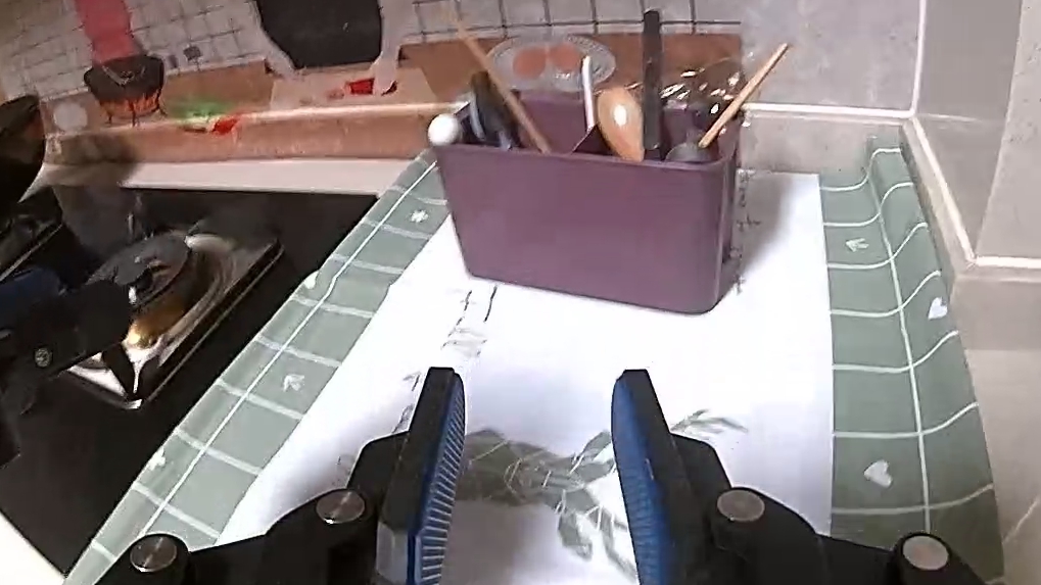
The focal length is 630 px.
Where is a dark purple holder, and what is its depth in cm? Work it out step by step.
Pixel: (585, 222)
Edge pixels: (441, 175), (731, 221)
Apparent span = √((731 - 441)² + (221 - 175)²) = 294 px
True span ≈ 18.3 cm
Distance = focal length × true span / apparent span = 630 × 18.3 / 294 = 39.2 cm
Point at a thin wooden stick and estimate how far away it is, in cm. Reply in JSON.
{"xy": [512, 102], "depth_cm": 43.5}
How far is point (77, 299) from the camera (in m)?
0.141
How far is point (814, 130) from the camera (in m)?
0.476
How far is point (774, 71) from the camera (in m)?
0.473
